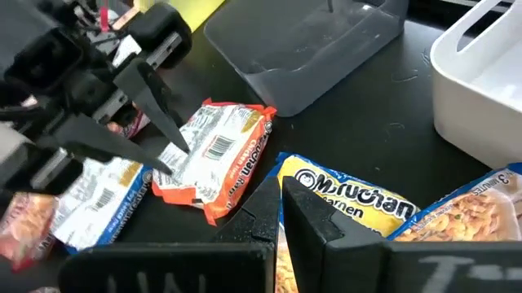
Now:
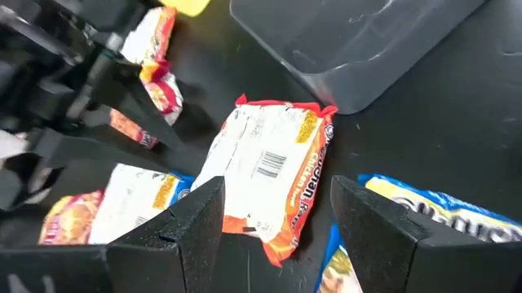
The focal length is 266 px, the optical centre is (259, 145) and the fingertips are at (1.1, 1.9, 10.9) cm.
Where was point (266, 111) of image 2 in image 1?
[223, 109]
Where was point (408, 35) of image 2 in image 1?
[324, 57]
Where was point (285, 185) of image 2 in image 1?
[227, 162]
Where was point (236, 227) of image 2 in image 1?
[186, 199]
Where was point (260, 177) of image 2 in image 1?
[210, 155]
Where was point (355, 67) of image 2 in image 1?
[286, 76]
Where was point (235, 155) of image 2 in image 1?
[193, 140]
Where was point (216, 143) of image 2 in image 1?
[181, 131]
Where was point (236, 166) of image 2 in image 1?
[192, 148]
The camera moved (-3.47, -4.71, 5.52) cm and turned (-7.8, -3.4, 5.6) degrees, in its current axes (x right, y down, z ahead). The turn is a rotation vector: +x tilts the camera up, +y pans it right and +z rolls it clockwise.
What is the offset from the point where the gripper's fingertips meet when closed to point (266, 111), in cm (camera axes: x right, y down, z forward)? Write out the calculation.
Same point in image 1: (223, 109)
Lens distortion: small
Corrected for the turn = (223, 109) rotated by (7.8, 3.4, -5.6) degrees = (233, 75)
Shift in y = 75 − 111 = -36 px
Pixels from centre = 75 − 145 = -70 px
Depth = (focal length × move down − pixels from centre × move ahead) / shift = (266 × (-4.71) − (-70) × 5.52) / (-36) = (-1252.86 − (-386.4)) / (-36) = -866.46 / (-36) = 24.1 cm
Right of the camera = (x − centre x) × depth / focal length = (266 − 259) × 24.1 / 266 = 0.6 cm
Down from the camera = (y − centre y) × depth / focal length = (111 − 145) × 24.1 / 266 = -3.1 cm
From the fingertips = (right, down, depth) − fingertips = (0.6, -3.1, 24.1) − (1.1, 1.9, 10.9) = (-0.5, -5.0, 13.2) cm
Is that point where the fingertips would close? no
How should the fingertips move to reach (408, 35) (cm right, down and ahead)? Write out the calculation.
Same point in image 1: (324, 57)
Lens distortion: small
Corrected for the turn = (324, 57) rotated by (7.8, 3.4, -5.6) degrees = (334, 5)
Shift in x = 334 − 408 = -74 px
Pixels from centre = 334 − 259 = 75 px
Depth = (focal length × move right − pixels from centre × move ahead) / shift = (266 × (-3.47) − 75 × 5.52) / (-74) = (-923.02 − 414) / (-74) = -1337.02 / (-74) = 18.1 cm
Right of the camera = (x − centre x) × depth / focal length = (408 − 259) × 18.1 / 266 = 10.1 cm
Down from the camera = (y − centre y) × depth / focal length = (35 − 145) × 18.1 / 266 = -7.5 cm
From the fingertips = (right, down, depth) − fingertips = (10.1, -7.5, 18.1) − (1.1, 1.9, 10.9) = (9.0, -9.4, 7.2) cm
Is that point where the fingertips would close? no
